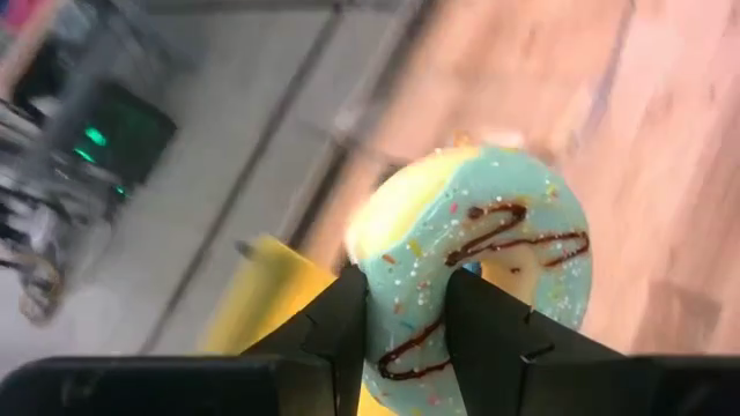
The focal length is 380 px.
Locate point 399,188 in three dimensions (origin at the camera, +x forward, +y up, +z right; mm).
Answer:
(95, 6, 7)

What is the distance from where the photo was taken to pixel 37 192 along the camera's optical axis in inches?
104.31

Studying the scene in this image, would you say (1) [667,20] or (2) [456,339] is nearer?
(2) [456,339]

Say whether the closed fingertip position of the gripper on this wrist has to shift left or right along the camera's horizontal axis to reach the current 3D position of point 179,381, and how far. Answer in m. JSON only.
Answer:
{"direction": "left", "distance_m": 0.028}

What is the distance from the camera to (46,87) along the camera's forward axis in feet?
7.431

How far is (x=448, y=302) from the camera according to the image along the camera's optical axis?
0.300ft

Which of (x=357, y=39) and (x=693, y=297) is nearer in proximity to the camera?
(x=693, y=297)

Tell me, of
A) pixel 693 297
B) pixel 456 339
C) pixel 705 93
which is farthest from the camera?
pixel 705 93

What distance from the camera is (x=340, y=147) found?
455 mm

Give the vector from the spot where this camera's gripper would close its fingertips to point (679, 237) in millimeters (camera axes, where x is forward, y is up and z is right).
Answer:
(162, 0, 215)

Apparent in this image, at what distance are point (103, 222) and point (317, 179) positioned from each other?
8.730 feet

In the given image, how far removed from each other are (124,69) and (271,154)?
1.825m

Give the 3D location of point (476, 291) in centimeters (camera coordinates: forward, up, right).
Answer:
(8.4, -1.8, 2.4)

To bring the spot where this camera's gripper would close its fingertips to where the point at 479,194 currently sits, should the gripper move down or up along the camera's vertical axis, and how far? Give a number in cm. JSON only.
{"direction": "up", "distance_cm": 2.3}

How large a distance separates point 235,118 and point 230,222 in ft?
2.239

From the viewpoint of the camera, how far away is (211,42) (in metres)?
2.705

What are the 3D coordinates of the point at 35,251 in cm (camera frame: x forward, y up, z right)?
(261.9, -28.1, -238.5)

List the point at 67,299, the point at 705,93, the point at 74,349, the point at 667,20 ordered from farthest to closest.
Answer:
the point at 67,299
the point at 74,349
the point at 667,20
the point at 705,93

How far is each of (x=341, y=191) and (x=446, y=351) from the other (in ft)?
1.200

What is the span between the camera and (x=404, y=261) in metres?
0.086

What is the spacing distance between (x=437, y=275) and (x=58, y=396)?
7.0 cm

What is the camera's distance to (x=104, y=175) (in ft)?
7.569

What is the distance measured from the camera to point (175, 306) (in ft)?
5.970

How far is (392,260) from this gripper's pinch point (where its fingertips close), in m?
0.025

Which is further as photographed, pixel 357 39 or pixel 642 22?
pixel 357 39

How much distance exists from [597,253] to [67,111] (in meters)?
2.673

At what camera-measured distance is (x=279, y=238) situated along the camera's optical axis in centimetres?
45.1
